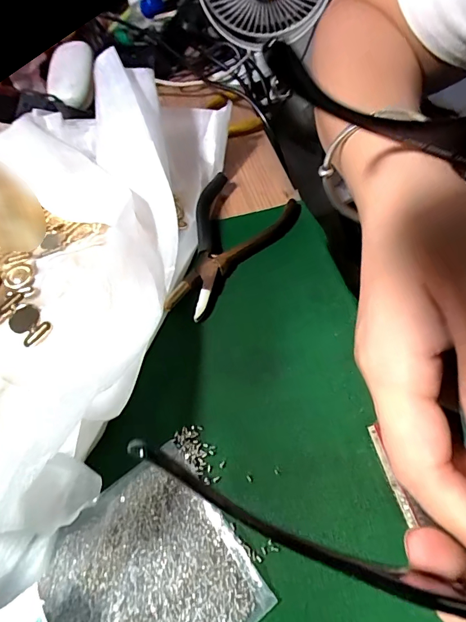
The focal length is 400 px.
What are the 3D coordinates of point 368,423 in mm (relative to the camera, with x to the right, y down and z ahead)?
(76, 63, 222)

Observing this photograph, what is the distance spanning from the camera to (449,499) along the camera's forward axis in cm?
11.7

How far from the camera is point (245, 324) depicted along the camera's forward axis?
0.276 metres

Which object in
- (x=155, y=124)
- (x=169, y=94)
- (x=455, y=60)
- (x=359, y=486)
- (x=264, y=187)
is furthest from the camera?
(x=169, y=94)

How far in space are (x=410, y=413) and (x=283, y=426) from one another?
115 millimetres

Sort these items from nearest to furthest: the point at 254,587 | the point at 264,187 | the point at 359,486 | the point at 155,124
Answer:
1. the point at 254,587
2. the point at 359,486
3. the point at 155,124
4. the point at 264,187

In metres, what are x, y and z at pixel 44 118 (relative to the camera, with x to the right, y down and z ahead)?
(-0.167, -0.170, 0.348)

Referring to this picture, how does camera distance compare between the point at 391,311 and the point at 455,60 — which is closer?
the point at 391,311

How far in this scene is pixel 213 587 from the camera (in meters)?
0.182

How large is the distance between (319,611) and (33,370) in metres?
0.197

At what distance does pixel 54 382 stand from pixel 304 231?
0.707 feet

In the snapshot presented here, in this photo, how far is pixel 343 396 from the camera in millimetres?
235

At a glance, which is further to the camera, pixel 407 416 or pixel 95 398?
pixel 95 398

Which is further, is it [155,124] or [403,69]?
[155,124]

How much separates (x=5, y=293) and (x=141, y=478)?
16.5cm

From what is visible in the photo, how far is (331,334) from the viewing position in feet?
0.855

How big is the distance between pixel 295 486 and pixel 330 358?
8.1cm

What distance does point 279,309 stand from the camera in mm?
283

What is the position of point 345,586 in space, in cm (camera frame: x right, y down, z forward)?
(5.2, 12.6, 18.2)

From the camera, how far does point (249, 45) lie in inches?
21.55

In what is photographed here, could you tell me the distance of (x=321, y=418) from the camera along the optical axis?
0.229 m

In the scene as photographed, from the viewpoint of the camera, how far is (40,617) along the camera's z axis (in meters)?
0.163
